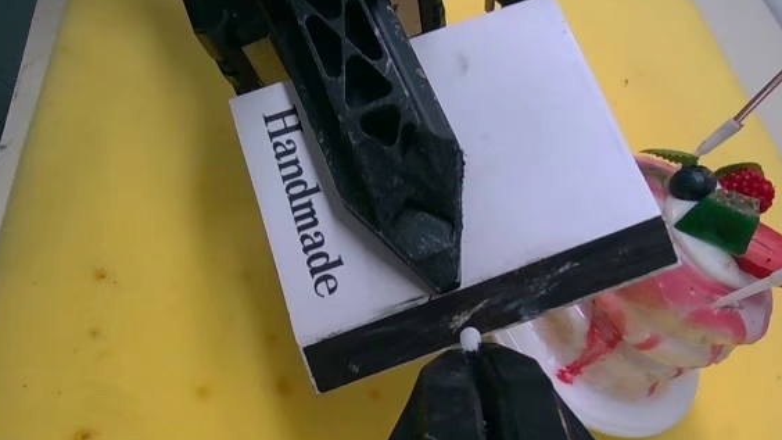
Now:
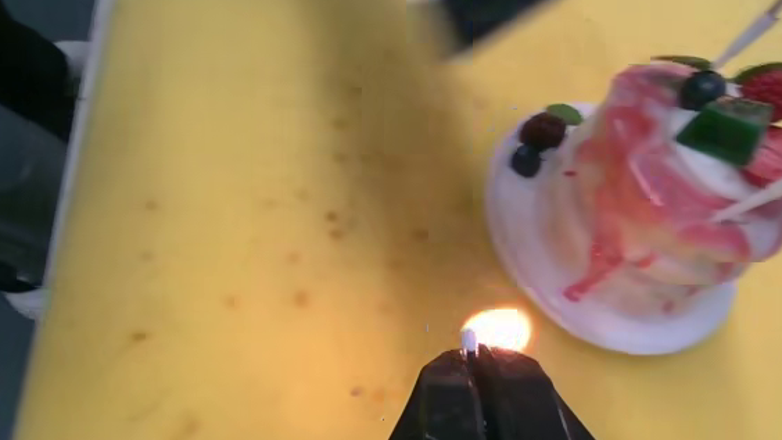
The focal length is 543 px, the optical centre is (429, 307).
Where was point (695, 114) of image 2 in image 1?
[692, 204]
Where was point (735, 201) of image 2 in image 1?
[735, 288]
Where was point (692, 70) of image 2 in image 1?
[673, 163]
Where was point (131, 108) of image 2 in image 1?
[78, 157]
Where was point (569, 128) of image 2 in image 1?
hidden
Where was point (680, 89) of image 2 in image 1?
[667, 181]
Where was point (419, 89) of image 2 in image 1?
hidden
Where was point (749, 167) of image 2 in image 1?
[745, 256]
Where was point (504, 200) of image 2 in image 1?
hidden
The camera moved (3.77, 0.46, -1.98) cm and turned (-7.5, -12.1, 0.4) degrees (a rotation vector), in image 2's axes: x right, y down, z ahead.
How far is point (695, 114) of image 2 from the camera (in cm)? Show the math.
In image 1: (692, 204)
Lens distortion: small
Corrected for the turn = (692, 204) rotated by (7.5, 12.1, -0.4) degrees = (866, 104)
Shift in x = 866 - 695 = 171 px
Pixels from centre = 866 - 429 = 437 px
Depth = (focal length * move right - pixels from centre * move ahead) / shift = (543 * 3.77 - 437 * (-1.98)) / 171 = (2047.11 - (-865.26)) / 171 = 2912.37 / 171 = 17.0 cm
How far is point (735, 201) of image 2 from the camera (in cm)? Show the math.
In image 1: (735, 288)
Lens distortion: small
Corrected for the turn = (735, 288) rotated by (7.5, 12.1, -0.4) degrees = (916, 204)
Shift in x = 916 - 735 = 181 px
Pixels from centre = 916 - 429 = 487 px
Depth = (focal length * move right - pixels from centre * move ahead) / shift = (543 * 3.77 - 487 * (-1.98)) / 181 = (2047.11 - (-964.26)) / 181 = 3011.37 / 181 = 16.6 cm
